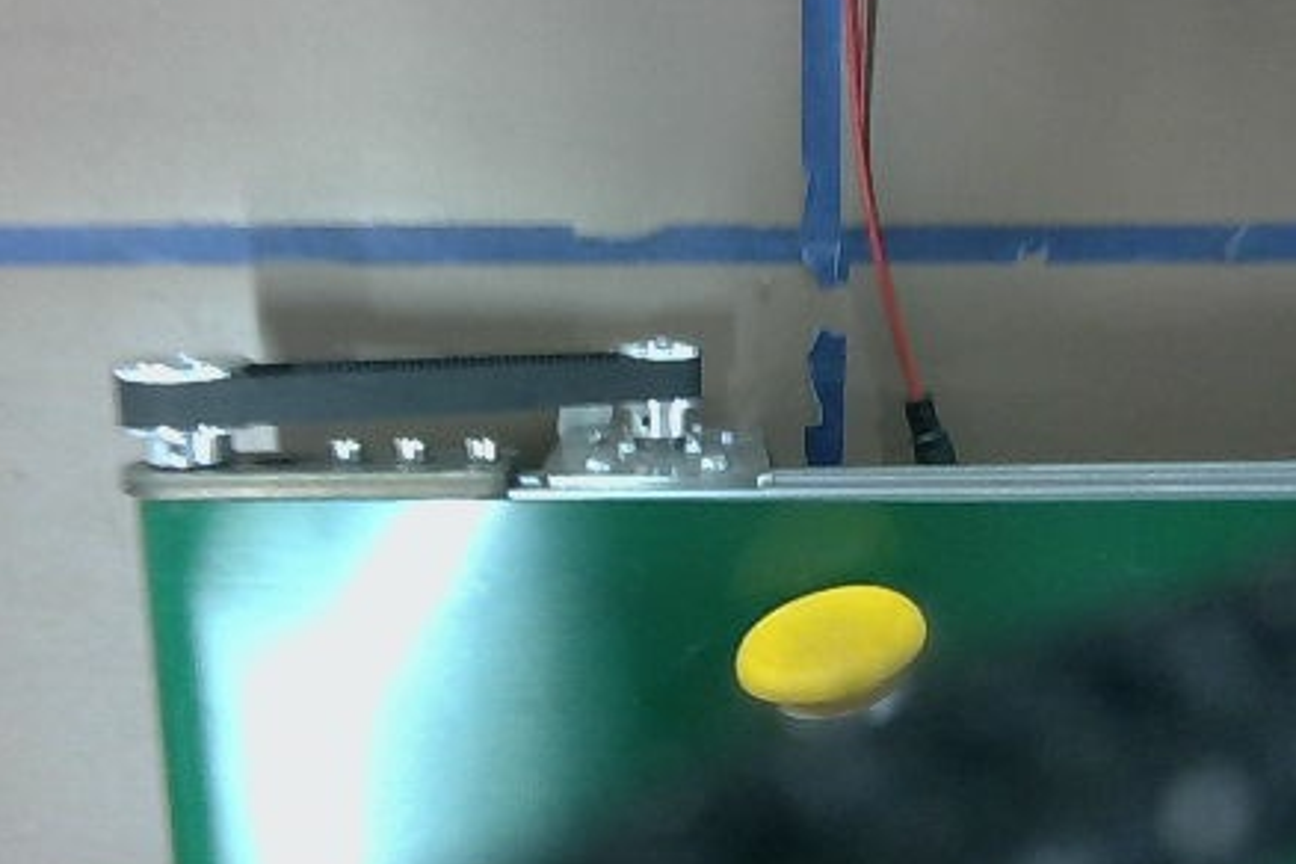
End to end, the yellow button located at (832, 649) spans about 4 cm.
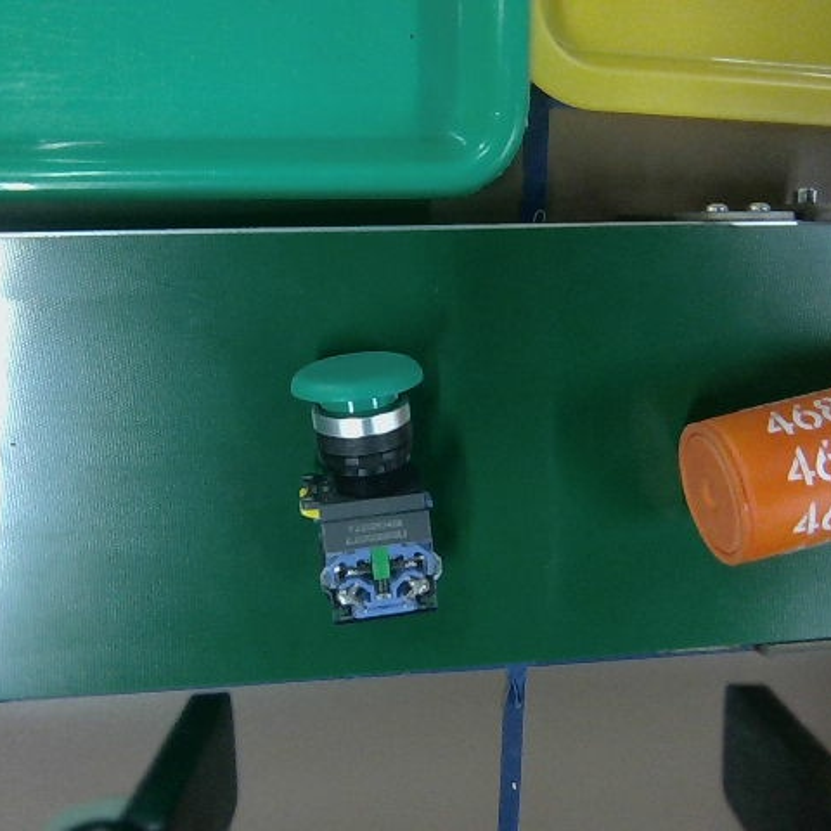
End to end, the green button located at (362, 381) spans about 4 cm.
